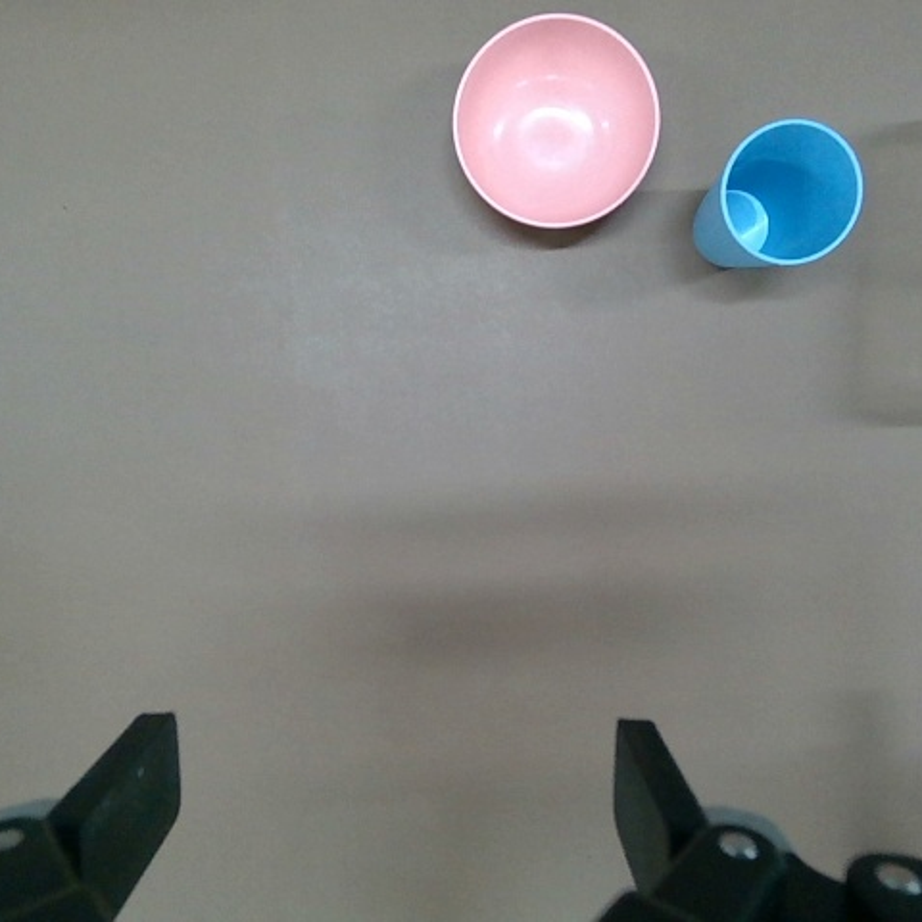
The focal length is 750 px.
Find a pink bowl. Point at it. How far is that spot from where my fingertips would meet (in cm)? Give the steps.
Where the fingertips would meet: at (403, 734), depth ≈ 16.4 cm
Pink bowl: at (556, 116), depth ≈ 52.4 cm
Forward = object depth − fingertip depth = 52.4 − 16.4 = 36.0 cm
Right of the fingertips ≈ 8.4 cm
Down from the fingertips ≈ -30.6 cm
Total distance = √(forward² + right² + down²) = √(36.0² + 8.4² + (-30.6)²) = 48.0 cm
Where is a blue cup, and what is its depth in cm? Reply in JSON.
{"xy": [782, 206], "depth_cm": 51.1}
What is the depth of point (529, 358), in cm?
55.6
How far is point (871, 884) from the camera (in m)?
0.10
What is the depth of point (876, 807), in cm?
58.6
